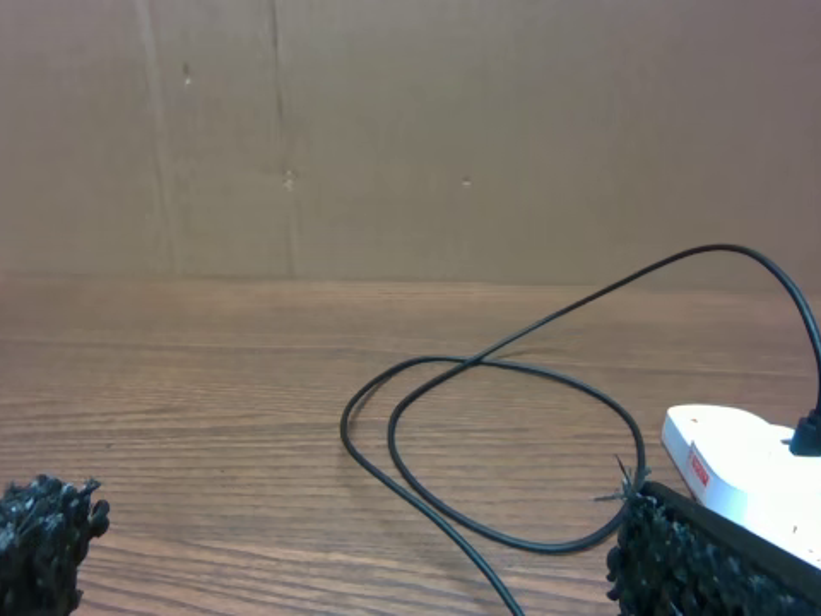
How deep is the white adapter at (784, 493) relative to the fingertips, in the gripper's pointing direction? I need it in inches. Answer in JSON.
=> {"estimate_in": 5.3}
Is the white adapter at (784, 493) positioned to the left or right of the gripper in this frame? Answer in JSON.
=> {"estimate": "right"}
